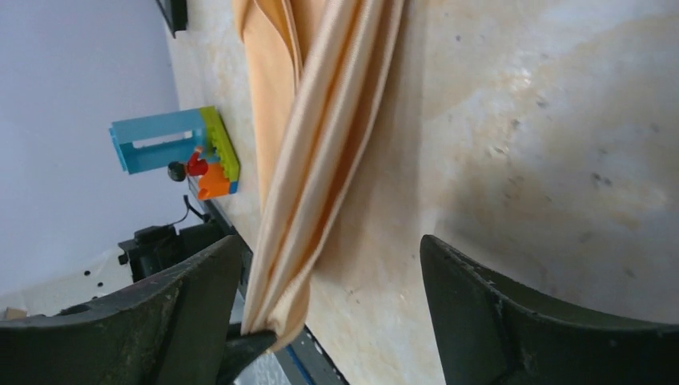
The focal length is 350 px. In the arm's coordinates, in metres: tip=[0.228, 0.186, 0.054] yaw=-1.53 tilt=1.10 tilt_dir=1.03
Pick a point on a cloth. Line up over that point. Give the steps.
Cloth: at (331, 36)
Going straight down, the gripper lands at: (409, 220)
Gap right in the picture ≈ -0.021 m
Gap up in the picture ≈ 0.082 m
Picture right, in the arm's axes = (cos(yaw), sin(yaw)) = (cos(-1.53), sin(-1.53)) = (0.041, -0.999)
Picture up, in the arm's axes = (-sin(yaw), cos(yaw)) = (0.999, 0.041)
Move = gap right × picture right + gap up × picture up = -0.021 × (0.041, -0.999) + 0.082 × (0.999, 0.041) = (0.081, 0.024) m
New position = tip + move = (0.228, 0.186) + (0.081, 0.024) = (0.309, 0.210) m
Distance to move = √(0.081² + 0.024²) = 0.084 m
Already lined up (within 0.02 m)? 0.084 ≥ 0.02, so no
